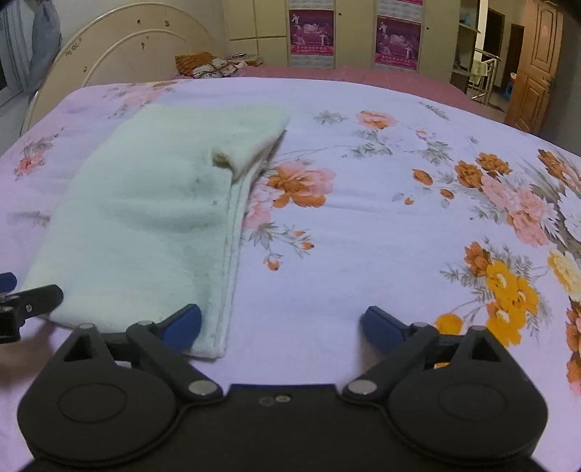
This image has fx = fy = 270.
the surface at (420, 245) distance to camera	164 mm
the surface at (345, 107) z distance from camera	312 mm
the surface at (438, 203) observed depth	189 mm
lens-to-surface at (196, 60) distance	1513 mm
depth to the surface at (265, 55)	2086 mm
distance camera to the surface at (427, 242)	165 mm
